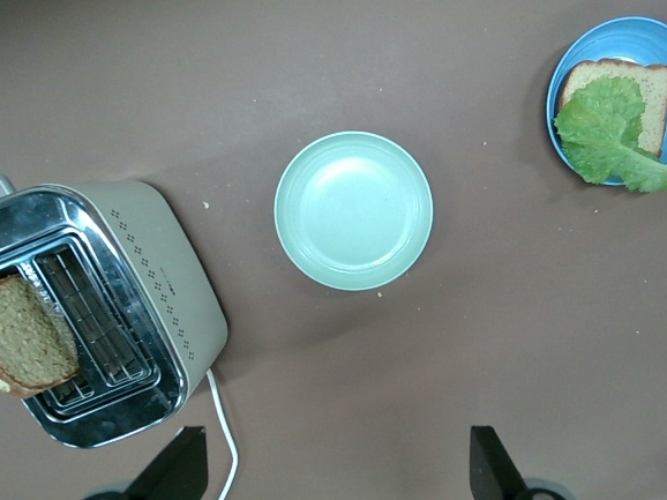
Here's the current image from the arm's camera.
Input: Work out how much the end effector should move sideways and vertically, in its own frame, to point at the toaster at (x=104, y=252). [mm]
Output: Left: 228 mm; up: 53 mm.
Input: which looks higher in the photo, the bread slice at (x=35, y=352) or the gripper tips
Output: The bread slice at (x=35, y=352).
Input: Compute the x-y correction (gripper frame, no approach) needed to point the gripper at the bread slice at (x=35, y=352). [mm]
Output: Left: 292 mm; down: 37 mm.
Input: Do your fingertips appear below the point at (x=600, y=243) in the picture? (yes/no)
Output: Yes.
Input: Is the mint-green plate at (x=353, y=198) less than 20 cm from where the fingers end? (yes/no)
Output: No.
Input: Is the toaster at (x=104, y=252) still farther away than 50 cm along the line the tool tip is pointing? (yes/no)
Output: No.
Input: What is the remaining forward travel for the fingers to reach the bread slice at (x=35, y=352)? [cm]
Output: 23.3 cm.
